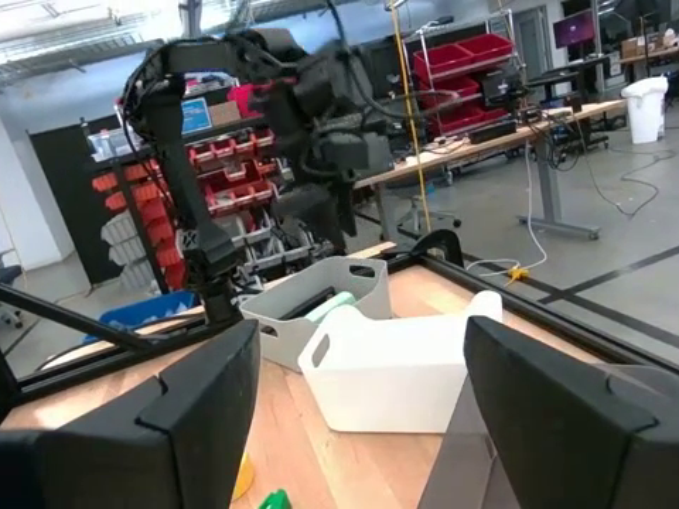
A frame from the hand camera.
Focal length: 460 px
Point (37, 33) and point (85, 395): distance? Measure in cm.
Roughly 494.3 cm.
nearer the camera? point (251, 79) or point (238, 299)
Point (251, 79).
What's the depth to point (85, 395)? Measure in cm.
Roughly 68.3 cm.
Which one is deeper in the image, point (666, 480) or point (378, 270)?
Point (378, 270).
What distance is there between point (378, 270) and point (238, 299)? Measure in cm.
Roughly 27.0 cm.
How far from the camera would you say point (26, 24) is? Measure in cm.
Roughly 411.2 cm.
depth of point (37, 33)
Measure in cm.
Roughly 424.0 cm.
